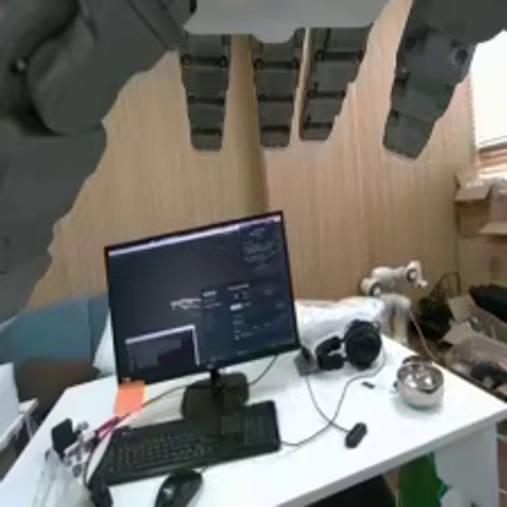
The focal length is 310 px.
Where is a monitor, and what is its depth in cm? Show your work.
Position in the image: (204, 299)
Edge pixels: (112, 318), (291, 281)
Size in pixels = sqrt((291 - 112)^2 + (318 - 281)^2) = 183 px
Real size ≈ 54.0 cm
Depth = focal length * real size / size in pixels = 310 * 54.0 / 183 = 91.5 cm
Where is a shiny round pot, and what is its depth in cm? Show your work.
Position in the image: (422, 383)
Edge pixels: (397, 383), (442, 383)
Size in pixels = 442 - 397 = 45 px
Real size ≈ 10.7 cm
Depth = focal length * real size / size in pixels = 310 * 10.7 / 45 = 73.7 cm
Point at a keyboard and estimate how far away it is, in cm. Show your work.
Position in the image: (188, 444)
Edge pixels: (99, 460), (277, 423)
Size in pixels = sqrt((277 - 99)^2 + (460 - 423)^2) = 182 px
Real size ≈ 43.8 cm
Depth = focal length * real size / size in pixels = 310 * 43.8 / 182 = 74.6 cm
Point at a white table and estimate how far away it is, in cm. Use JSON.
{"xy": [329, 465], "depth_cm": 64.8}
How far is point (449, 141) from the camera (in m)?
3.107
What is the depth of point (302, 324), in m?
1.031
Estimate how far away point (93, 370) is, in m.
1.876
